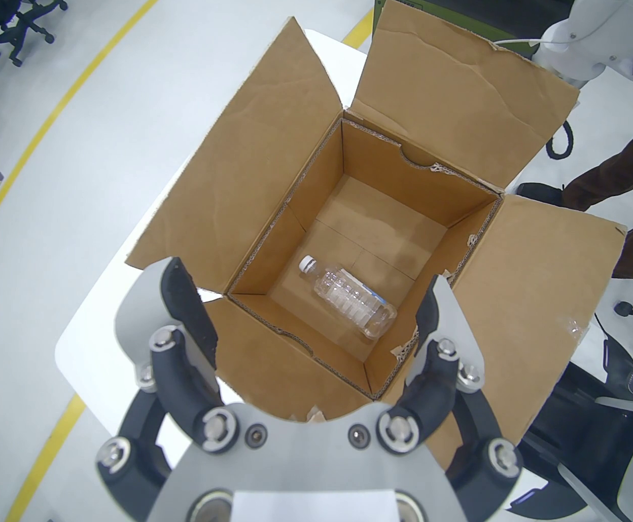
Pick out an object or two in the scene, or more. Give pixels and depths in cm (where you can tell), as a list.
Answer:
- clear water bottle (350,301)
- open cardboard box (320,178): 38.8 cm

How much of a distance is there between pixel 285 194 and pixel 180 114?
1.433 metres

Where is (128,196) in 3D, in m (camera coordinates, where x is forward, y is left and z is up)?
(1.273, 1.035, 0.356)

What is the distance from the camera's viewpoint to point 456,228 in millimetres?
390

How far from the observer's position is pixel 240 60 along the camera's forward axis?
1330mm

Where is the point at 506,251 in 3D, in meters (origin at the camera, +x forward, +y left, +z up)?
(0.267, -0.211, 0.011)

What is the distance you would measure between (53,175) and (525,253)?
2229 millimetres

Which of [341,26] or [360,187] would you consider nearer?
[360,187]

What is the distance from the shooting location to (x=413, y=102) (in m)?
0.290

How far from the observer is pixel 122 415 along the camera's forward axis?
469 millimetres

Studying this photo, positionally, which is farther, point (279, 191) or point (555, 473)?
point (555, 473)

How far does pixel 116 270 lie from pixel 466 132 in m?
0.690

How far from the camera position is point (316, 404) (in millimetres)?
216

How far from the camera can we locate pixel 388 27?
0.851 feet

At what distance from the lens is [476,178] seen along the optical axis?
11.77 inches

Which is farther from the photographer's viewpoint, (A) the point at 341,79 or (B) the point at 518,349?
(A) the point at 341,79

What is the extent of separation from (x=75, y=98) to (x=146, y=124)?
691 mm

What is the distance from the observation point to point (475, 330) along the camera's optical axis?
0.252 meters
